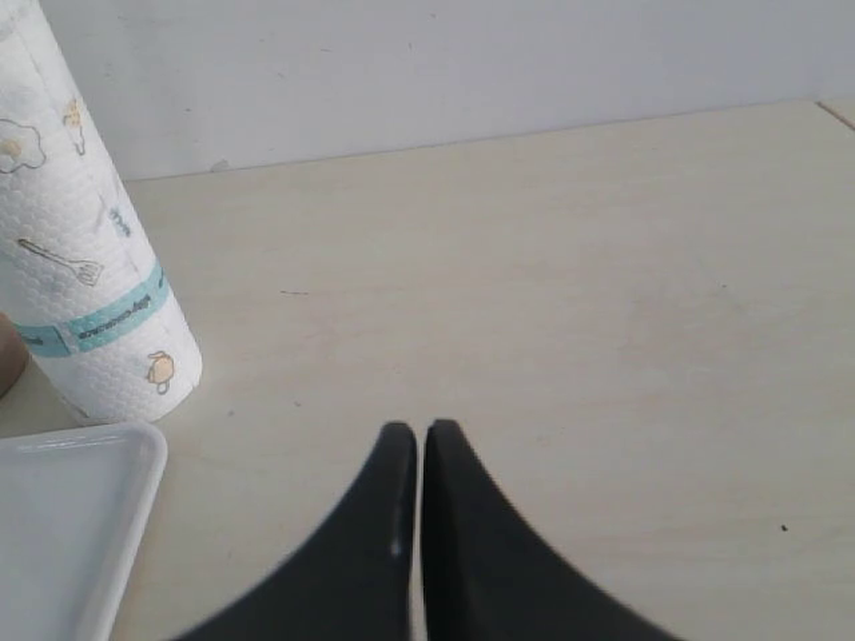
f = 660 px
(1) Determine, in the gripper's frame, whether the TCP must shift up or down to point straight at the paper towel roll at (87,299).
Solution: Go down.
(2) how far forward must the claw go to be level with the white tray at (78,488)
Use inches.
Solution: It's 8.0in.
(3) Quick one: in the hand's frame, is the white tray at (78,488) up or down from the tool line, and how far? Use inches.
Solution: Go 6.1in down.
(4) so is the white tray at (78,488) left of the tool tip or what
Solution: yes
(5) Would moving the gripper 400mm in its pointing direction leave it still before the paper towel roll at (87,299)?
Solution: no
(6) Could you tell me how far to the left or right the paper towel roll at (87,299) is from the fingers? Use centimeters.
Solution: Maybe 17.1cm to the left.
